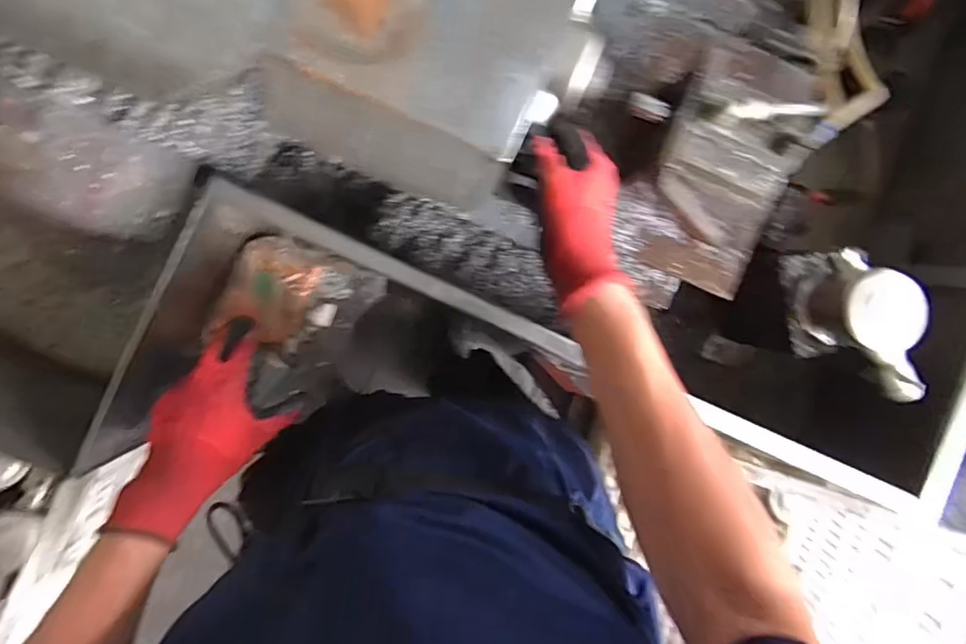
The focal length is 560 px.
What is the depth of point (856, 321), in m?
0.515
